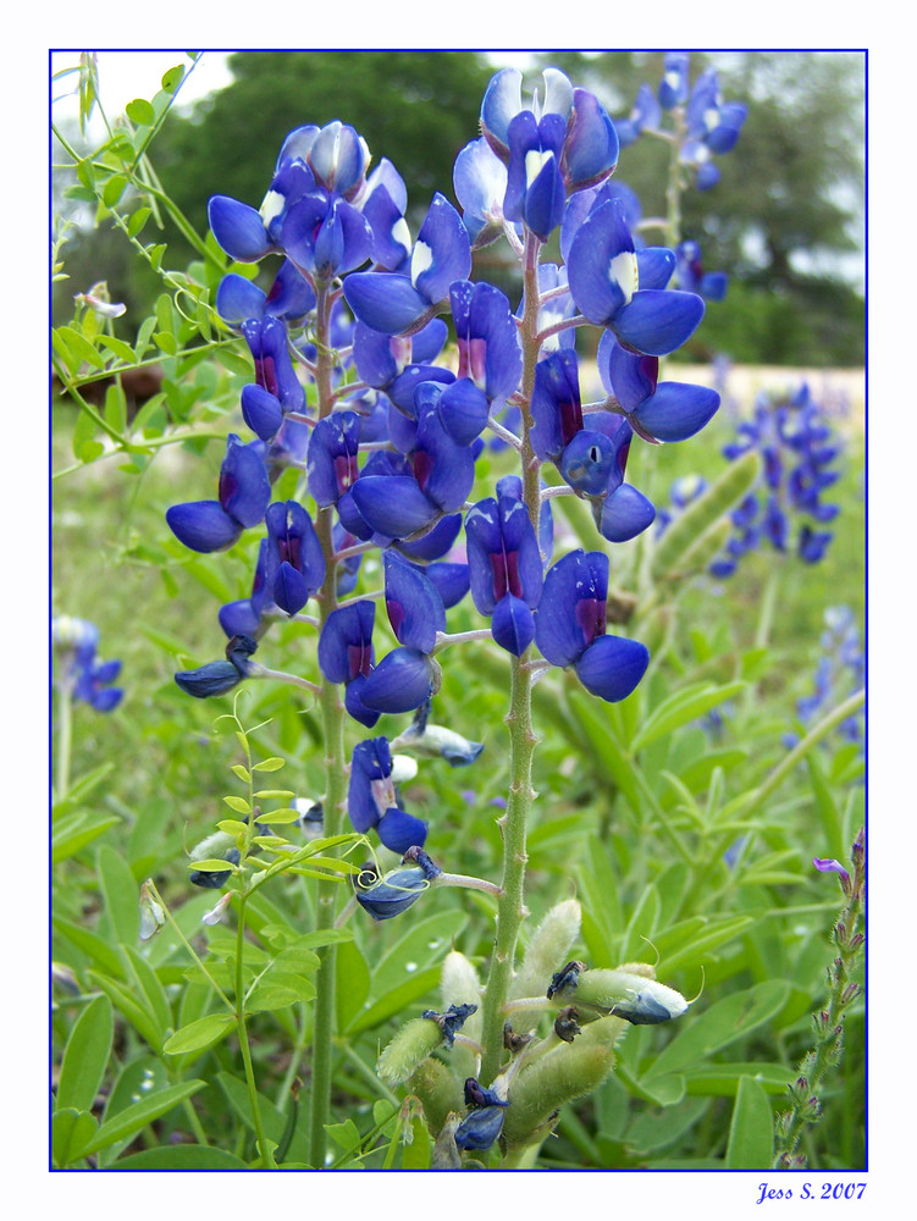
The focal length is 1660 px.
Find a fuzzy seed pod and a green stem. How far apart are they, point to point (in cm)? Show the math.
Fuzzy seed pod: pixel (545, 957), depth ≈ 21.1 cm
Green stem: pixel (333, 794), depth ≈ 22.0 cm
Offset across the image ≈ 3.4 cm
Depth offset = 22.0 − 21.1 = 0.9 cm
Straight-line distance = √(offset across the image² + depth offset²) = √(3.4² + 0.9²) = 3.5 cm
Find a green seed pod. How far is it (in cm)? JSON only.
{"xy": [705, 514], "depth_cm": 31.2}
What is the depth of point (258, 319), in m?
0.215
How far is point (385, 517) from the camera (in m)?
0.197
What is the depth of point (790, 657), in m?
0.459
